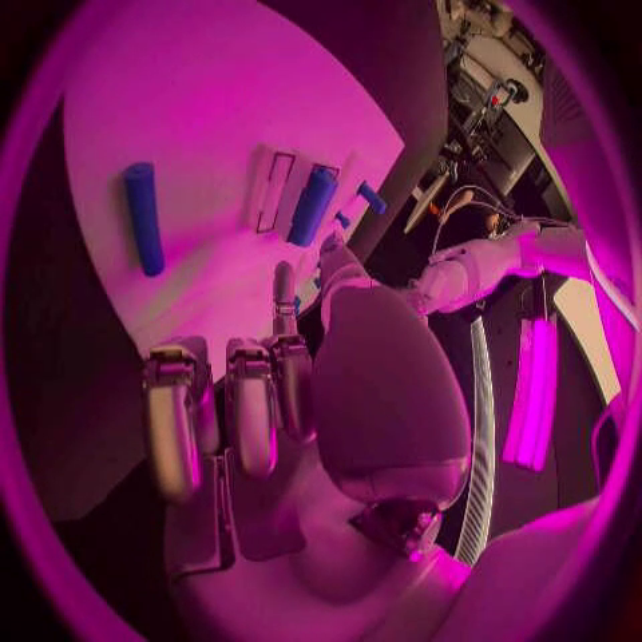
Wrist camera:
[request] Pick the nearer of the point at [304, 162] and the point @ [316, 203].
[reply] the point at [304, 162]
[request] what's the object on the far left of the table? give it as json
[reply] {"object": "blue cylinder"}
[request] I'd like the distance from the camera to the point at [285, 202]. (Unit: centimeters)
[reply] 13.7 cm
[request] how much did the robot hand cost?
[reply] can't tell from the photo
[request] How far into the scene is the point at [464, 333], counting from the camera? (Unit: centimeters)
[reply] 212.4 cm
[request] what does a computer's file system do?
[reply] it organizes how files are stored, named and found on a drive.
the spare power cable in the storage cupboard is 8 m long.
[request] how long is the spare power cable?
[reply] 8 m
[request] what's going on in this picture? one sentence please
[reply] a fisheye wrist view with a strong magenta tint shows a robot hand reaching toward a pale table with some blue cylindrical pieces on it, with another robot arm and some clutter off to the right.
